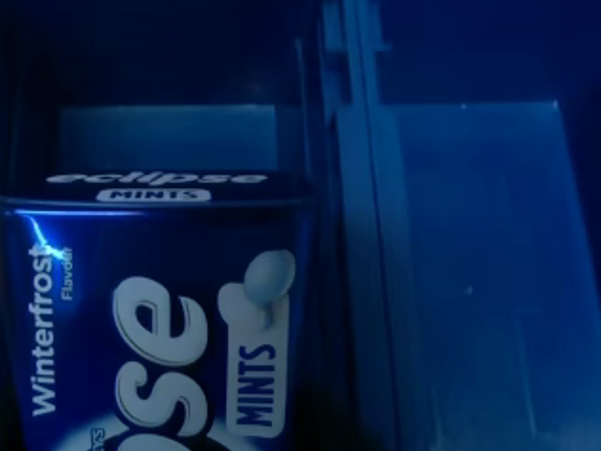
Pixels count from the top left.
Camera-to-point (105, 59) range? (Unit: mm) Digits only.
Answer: 189
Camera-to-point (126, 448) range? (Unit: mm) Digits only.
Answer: 68
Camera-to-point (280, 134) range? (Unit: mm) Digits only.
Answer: 222
